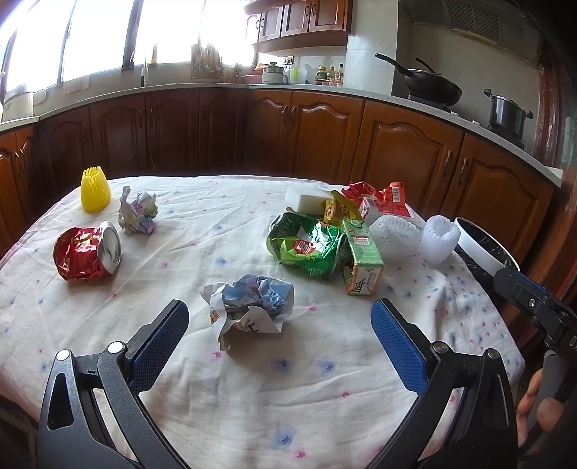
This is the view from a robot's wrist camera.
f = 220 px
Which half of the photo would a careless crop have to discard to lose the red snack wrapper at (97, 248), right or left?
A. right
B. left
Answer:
B
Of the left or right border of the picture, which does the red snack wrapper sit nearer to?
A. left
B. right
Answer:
A
